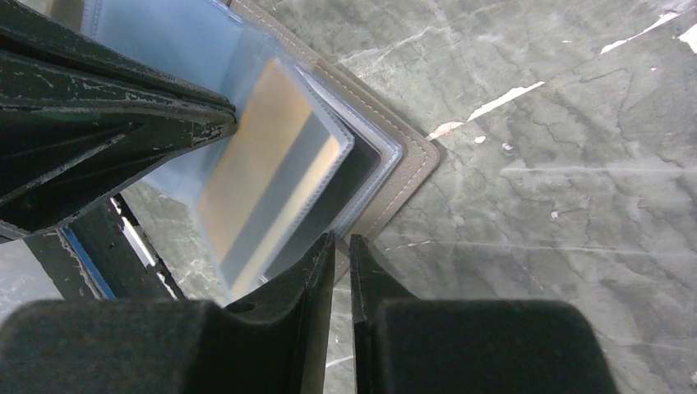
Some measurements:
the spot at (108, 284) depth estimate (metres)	0.246
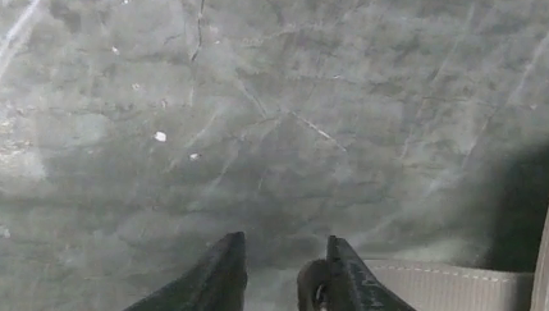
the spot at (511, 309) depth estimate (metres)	0.196
